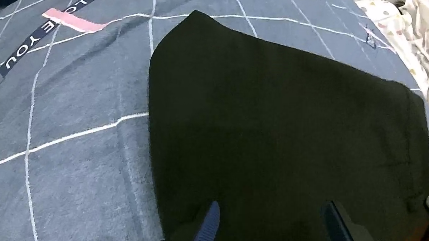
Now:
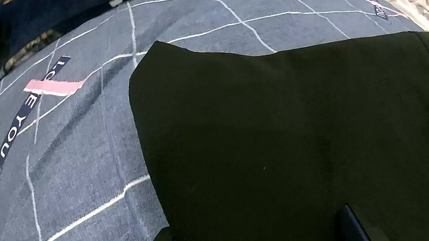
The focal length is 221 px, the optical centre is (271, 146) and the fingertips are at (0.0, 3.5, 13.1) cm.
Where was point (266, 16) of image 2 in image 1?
[266, 17]
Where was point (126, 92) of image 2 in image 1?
[141, 47]
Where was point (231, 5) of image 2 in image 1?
out of view
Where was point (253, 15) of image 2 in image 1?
[256, 13]
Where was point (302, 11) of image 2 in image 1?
[299, 21]
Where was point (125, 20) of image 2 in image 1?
out of view
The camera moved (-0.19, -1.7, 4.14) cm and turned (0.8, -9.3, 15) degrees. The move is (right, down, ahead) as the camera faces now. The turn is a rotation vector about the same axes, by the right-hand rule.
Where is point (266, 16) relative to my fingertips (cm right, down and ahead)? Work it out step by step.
Match in image 1: (266, 17)
Lens distortion: too large to triangulate
Depth by eye ~ 23.9 cm
Right of the camera ~ -0.7 cm
Down from the camera ~ -16.1 cm
Offset = (right, down, depth) - fingertips = (-0.7, -16.1, 23.9) - (0.0, 3.5, 13.1) = (-0.7, -19.6, 10.8) cm
Would closing now pinch that exact spot? no
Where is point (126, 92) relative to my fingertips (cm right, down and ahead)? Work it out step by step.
Match in image 1: (141, 47)
Lens distortion: too large to triangulate
Depth by eye ~ 14.7 cm
Right of the camera ~ -11.7 cm
Down from the camera ~ -4.3 cm
Offset = (right, down, depth) - fingertips = (-11.7, -4.3, 14.7) - (0.0, 3.5, 13.1) = (-11.7, -7.8, 1.6) cm
Would closing now pinch that exact spot? no
